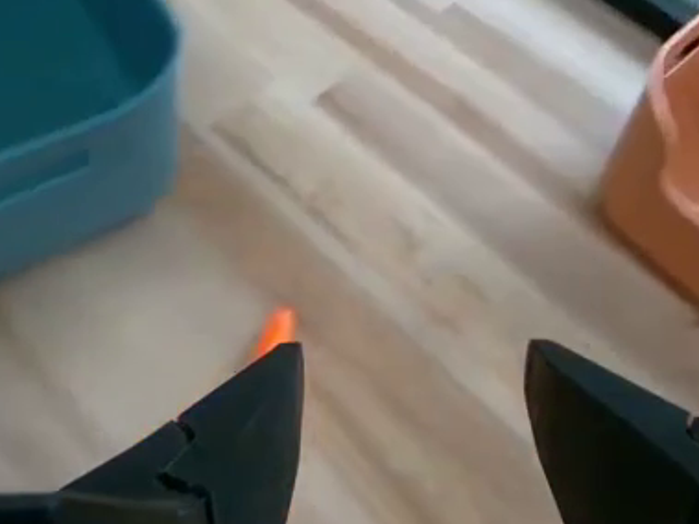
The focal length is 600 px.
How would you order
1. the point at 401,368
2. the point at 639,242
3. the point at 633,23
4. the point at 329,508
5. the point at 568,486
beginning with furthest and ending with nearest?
1. the point at 633,23
2. the point at 639,242
3. the point at 401,368
4. the point at 329,508
5. the point at 568,486

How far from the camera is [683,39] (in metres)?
0.237

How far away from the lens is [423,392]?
0.245 meters

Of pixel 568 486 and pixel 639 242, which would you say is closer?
pixel 568 486

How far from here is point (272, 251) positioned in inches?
10.52

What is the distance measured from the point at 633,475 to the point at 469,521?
0.171 metres

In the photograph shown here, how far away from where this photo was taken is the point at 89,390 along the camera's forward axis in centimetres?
23.4

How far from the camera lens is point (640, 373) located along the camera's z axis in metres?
0.256

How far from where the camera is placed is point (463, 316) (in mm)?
261

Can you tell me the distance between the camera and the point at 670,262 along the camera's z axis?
260 mm

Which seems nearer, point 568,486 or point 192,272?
point 568,486

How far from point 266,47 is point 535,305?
0.635ft

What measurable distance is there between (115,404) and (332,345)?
0.088m

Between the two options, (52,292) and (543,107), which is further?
(543,107)

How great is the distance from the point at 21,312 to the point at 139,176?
7.6 centimetres

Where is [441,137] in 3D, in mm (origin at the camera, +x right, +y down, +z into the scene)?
(47, -64, 304)

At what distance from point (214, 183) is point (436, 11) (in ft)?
0.554

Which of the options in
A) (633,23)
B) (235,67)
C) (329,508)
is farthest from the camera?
(633,23)

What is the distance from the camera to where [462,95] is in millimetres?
318

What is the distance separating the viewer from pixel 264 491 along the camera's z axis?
0.259ft

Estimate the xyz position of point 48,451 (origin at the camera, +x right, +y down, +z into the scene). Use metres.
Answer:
(-0.112, 0.071, 0.224)

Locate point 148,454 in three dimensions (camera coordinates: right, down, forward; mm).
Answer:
(-22, 21, 66)

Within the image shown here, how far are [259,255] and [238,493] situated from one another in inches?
7.91
